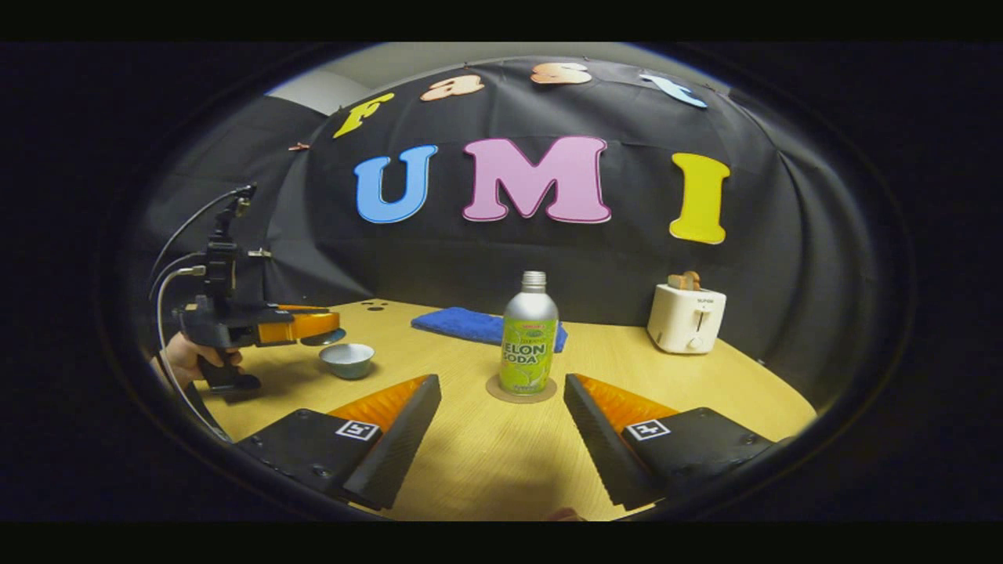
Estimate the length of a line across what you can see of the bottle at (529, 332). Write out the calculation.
Actual span ~ 6.6 cm
Opposite edges: (503, 331), (557, 335)
Apparent span = sqrt((557 - 503)**2 + (335 - 331)**2) = 54 px
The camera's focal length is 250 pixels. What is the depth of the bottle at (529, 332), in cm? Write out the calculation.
Distance from the camera = focal length * actual span / apparent span = 250 * 6.6 / 54 = 30.6 cm
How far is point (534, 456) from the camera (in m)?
0.179
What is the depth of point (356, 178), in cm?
62.8
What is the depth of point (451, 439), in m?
0.199
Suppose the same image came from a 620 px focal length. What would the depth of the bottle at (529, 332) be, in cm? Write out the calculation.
Distance from the camera = focal length * actual span / apparent span = 620 * 6.6 / 54 = 75.8 cm
